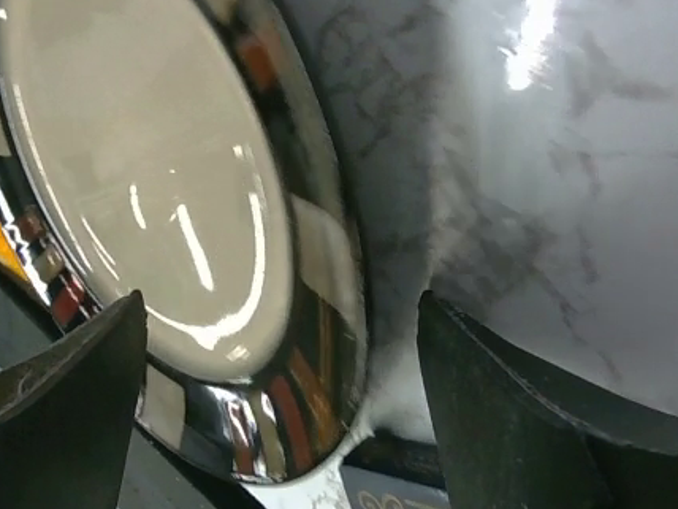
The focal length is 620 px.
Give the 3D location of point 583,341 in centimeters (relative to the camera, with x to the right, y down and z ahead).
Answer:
(5.0, 1.8, 13.1)

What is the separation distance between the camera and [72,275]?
0.828ft

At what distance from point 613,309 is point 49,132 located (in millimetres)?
201

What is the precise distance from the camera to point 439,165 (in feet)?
0.443

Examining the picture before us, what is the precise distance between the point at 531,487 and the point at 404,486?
8.9cm

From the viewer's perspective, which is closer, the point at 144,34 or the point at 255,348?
the point at 144,34

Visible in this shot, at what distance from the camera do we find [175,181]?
7.46 inches

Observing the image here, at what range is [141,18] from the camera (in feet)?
0.542

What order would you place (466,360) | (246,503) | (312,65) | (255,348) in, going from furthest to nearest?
1. (246,503)
2. (255,348)
3. (312,65)
4. (466,360)

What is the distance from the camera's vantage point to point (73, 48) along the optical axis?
19.4cm

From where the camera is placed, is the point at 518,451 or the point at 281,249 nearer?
the point at 518,451

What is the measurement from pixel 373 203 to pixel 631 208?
59 mm

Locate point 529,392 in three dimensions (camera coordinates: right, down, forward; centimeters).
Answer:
(2.7, 1.9, 9.1)

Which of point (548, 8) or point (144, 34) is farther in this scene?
point (144, 34)

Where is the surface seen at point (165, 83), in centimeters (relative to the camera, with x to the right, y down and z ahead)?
(-5.0, -4.9, 17.2)

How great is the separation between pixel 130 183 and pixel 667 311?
0.162 meters

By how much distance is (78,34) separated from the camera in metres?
0.189

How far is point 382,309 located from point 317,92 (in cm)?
5.9

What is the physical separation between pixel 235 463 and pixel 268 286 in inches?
3.12

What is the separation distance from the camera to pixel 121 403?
123 mm

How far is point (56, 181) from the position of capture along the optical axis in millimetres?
239

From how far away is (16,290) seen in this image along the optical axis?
414 millimetres

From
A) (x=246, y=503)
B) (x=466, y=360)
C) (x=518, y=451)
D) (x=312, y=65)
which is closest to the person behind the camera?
(x=518, y=451)
